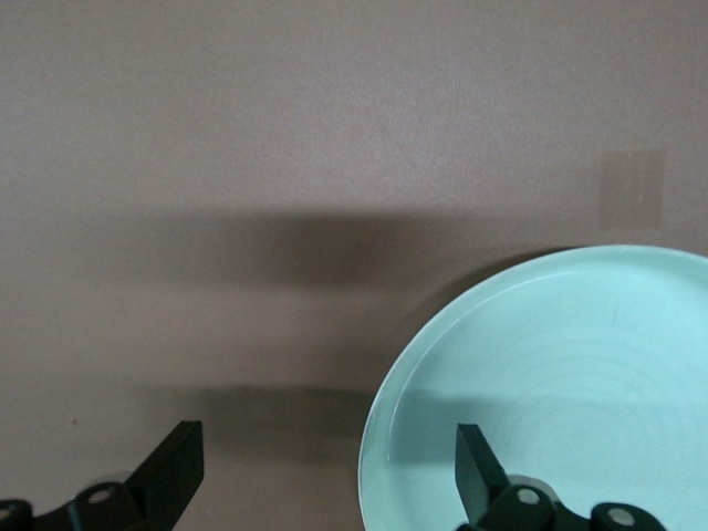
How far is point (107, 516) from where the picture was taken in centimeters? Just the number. 9.6
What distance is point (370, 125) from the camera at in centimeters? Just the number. 16.6
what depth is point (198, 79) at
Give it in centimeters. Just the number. 16.5
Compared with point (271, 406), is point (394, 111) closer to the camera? Yep.
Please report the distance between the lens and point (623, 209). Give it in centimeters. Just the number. 16.8
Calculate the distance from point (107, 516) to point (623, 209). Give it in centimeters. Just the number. 19.4
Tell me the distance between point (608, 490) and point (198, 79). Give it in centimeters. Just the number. 24.3
